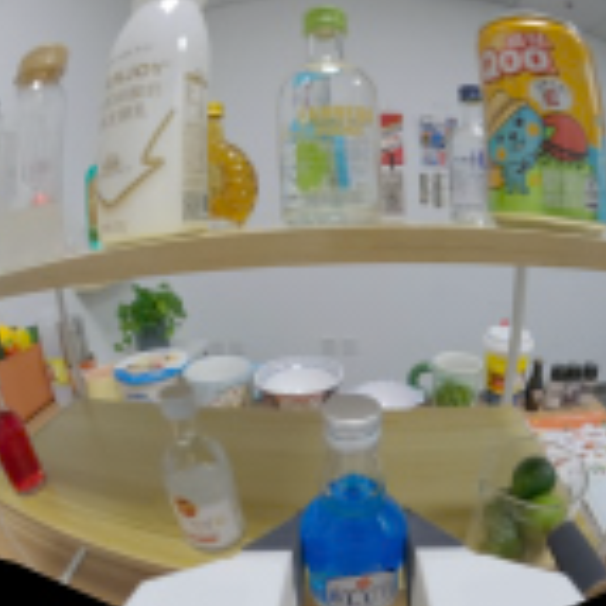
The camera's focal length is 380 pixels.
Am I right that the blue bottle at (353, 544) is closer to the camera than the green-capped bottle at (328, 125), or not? yes
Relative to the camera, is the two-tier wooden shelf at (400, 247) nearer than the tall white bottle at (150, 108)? yes
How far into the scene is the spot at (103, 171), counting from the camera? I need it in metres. 0.131m
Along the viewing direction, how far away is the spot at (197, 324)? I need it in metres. 2.167m
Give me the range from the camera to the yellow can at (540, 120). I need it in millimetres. 100mm
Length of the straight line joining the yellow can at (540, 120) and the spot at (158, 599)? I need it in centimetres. 18.2cm
